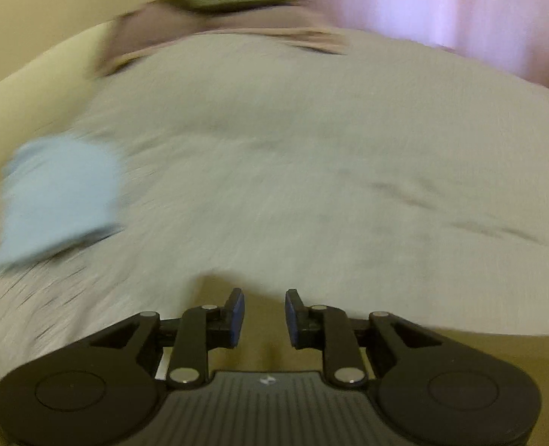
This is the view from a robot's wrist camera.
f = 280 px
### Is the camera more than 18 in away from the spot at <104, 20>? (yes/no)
yes

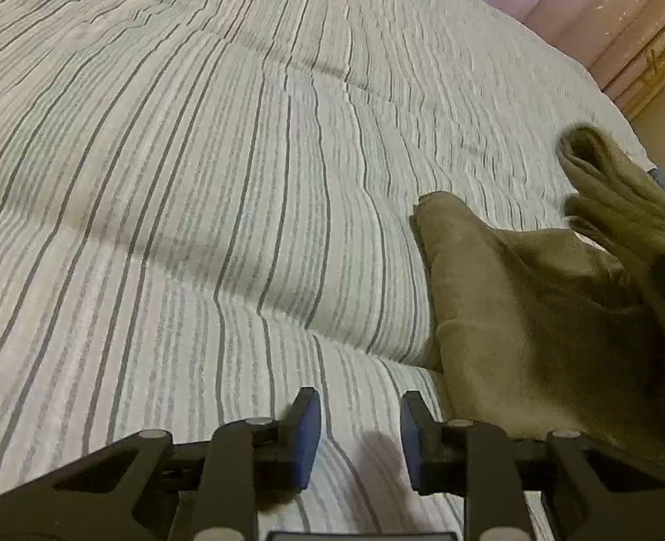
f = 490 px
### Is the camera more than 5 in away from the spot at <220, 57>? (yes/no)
yes

